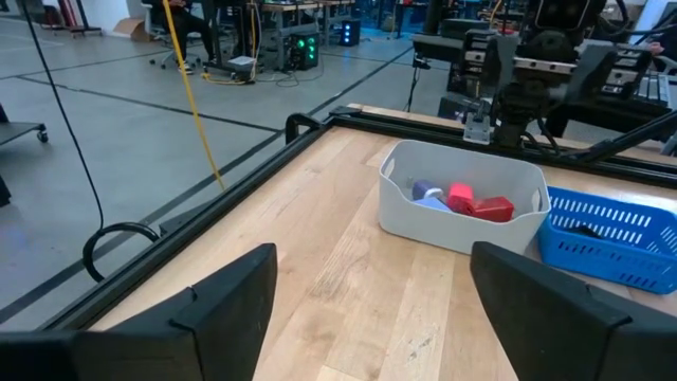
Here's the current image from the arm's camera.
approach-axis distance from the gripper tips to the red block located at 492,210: 29.7 centimeters
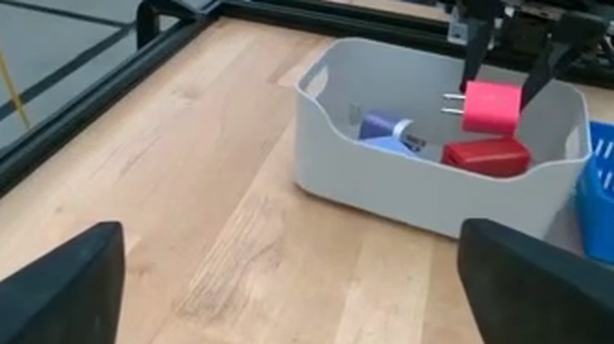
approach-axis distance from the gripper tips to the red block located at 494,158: 30.1 centimeters
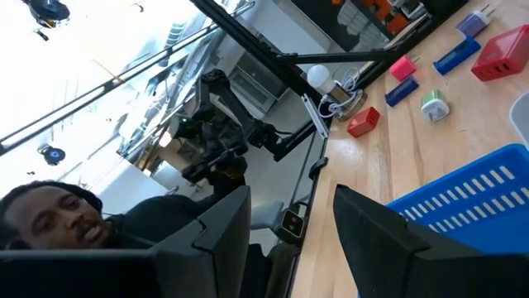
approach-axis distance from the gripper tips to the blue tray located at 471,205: 10.2 centimeters
